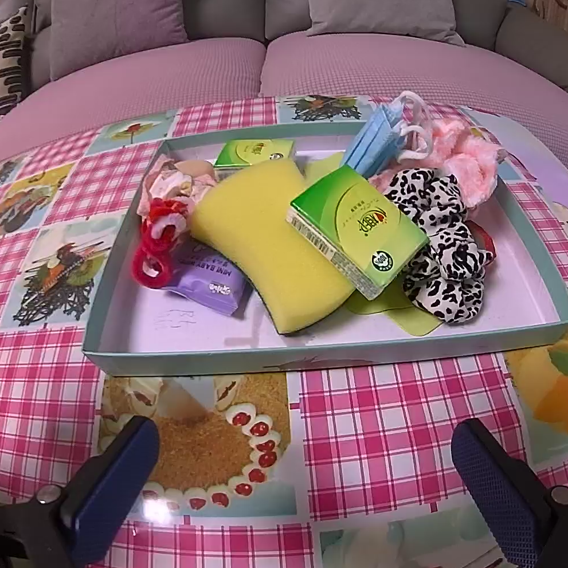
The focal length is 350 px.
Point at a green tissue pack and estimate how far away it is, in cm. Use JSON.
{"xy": [356, 228], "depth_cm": 17.0}
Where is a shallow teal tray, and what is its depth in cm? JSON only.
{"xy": [296, 357], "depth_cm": 17.8}
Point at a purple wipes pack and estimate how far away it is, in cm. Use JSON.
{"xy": [207, 282], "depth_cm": 21.0}
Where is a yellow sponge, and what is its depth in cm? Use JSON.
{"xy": [262, 245], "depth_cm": 18.8}
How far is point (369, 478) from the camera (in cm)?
16.0
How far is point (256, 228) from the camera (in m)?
0.189
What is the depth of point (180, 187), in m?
0.218
